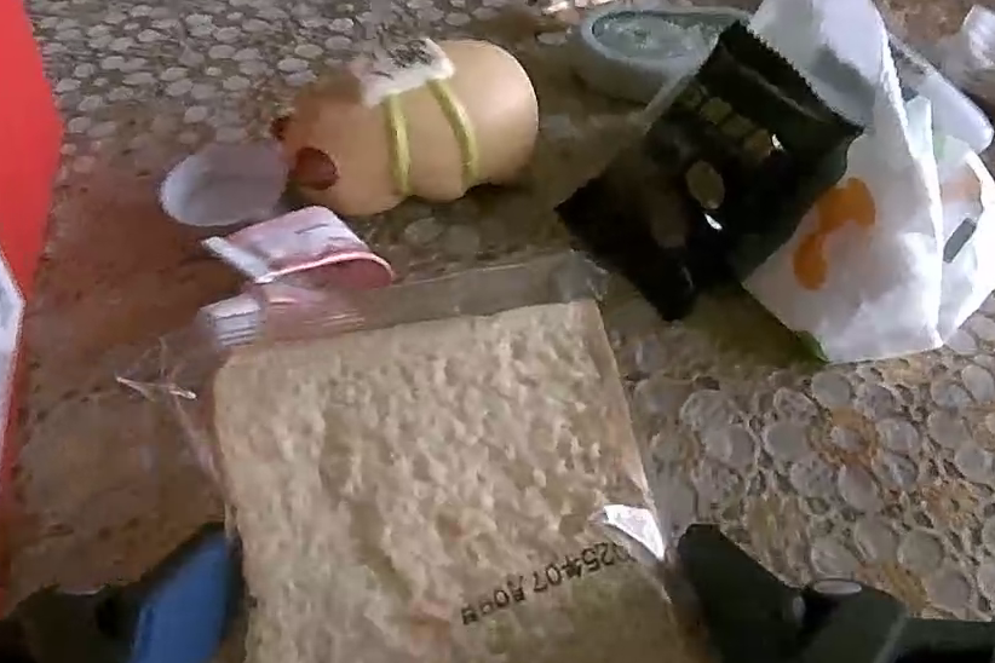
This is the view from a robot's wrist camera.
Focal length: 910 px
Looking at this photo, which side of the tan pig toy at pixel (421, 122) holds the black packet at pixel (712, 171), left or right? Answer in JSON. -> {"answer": "right"}
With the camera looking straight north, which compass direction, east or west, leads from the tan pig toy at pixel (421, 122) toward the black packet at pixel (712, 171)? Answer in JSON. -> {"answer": "east"}
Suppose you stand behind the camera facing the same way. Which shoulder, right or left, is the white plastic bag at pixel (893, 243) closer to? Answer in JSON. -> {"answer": "right"}
